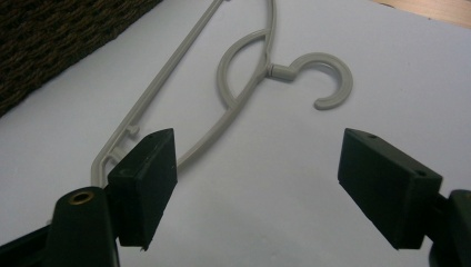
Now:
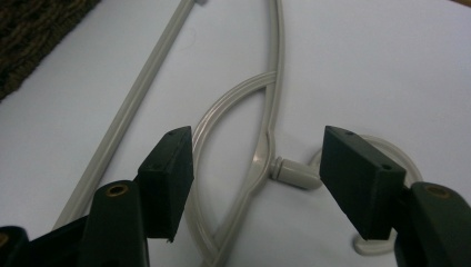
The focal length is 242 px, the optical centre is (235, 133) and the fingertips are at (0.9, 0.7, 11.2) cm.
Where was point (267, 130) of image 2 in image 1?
[266, 52]
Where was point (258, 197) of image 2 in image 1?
[260, 85]
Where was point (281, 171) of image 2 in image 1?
[273, 69]
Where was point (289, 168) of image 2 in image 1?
[278, 67]
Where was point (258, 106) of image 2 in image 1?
[261, 46]
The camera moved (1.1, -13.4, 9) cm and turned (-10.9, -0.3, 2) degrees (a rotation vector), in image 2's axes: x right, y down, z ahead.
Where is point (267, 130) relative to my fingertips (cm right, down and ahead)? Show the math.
Match in image 1: (266, 52)
Lens distortion: small
With the camera's turn undone = (266, 52) rotated by (10.9, 0.3, -2) degrees = (266, -5)
Disparity in y = -5 - 130 = -135 px
Pixels from centre = -5 - 133 = -138 px
Depth = (focal length * move down - pixels from centre * move ahead) / disparity = (242 * (-13.4) - (-138) * 9) / (-135) = (-3242.8 - (-1242)) / (-135) = -2000.8 / (-135) = 14.8 cm
Right of the camera = (x - centre x) * depth / focal length = (267 - 235) * 14.8 / 242 = 2.0 cm
Down from the camera = (y - centre y) * depth / focal length = (130 - 133) * 14.8 / 242 = -0.2 cm
From the fingertips = (right, down, depth) - fingertips = (2.0, -0.2, 14.8) - (0.9, 0.7, 11.2) = (1.1, -0.9, 3.6) cm
Between the fingers? no
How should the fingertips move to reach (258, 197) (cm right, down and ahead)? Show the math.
Match in image 1: (260, 85)
Lens distortion: small
With the camera's turn undone = (260, 85) rotated by (10.9, 0.3, -2) degrees = (260, 34)
Disparity in y = 34 - 197 = -163 px
Pixels from centre = 34 - 133 = -99 px
Depth = (focal length * move down - pixels from centre * move ahead) / disparity = (242 * (-13.4) - (-99) * 9) / (-163) = (-3242.8 - (-891)) / (-163) = -2351.8 / (-163) = 14.4 cm
Right of the camera = (x - centre x) * depth / focal length = (258 - 235) * 14.4 / 242 = 1.4 cm
Down from the camera = (y - centre y) * depth / focal length = (197 - 133) * 14.4 / 242 = 3.8 cm
From the fingertips = (right, down, depth) - fingertips = (1.4, 3.8, 14.4) - (0.9, 0.7, 11.2) = (0.5, 3.1, 3.2) cm
Between the fingers? no
